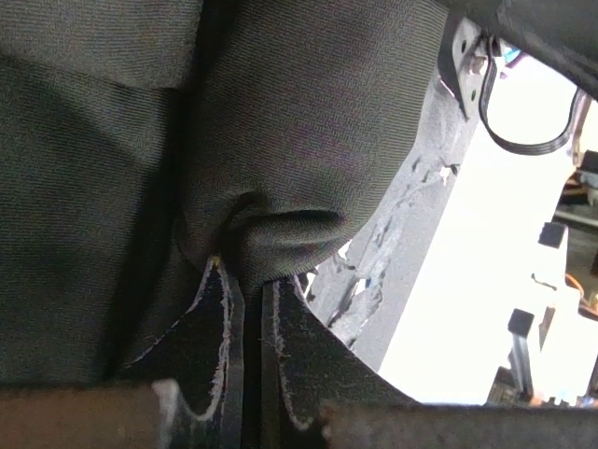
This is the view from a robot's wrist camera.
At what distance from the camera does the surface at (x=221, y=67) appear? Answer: 12.5 cm
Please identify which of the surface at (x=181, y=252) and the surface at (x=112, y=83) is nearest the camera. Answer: the surface at (x=112, y=83)
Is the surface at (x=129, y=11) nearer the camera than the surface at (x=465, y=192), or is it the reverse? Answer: the surface at (x=129, y=11)
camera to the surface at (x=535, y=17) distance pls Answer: 10.4 cm
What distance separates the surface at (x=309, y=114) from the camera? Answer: 12.3 cm
